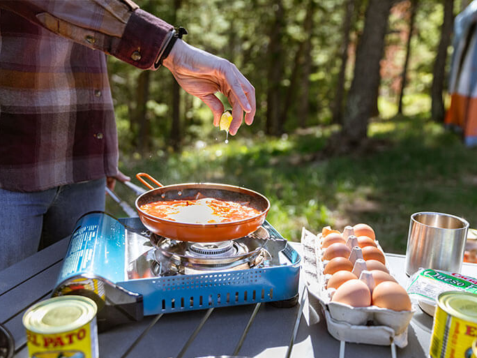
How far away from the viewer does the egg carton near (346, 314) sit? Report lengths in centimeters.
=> 71.5
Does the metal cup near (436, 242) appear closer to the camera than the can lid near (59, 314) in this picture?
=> no
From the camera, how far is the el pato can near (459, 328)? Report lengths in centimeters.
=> 64.8
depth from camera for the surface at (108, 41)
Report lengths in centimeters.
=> 76.1
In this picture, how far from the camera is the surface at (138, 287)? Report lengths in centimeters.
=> 73.9
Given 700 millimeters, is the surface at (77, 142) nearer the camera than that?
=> no
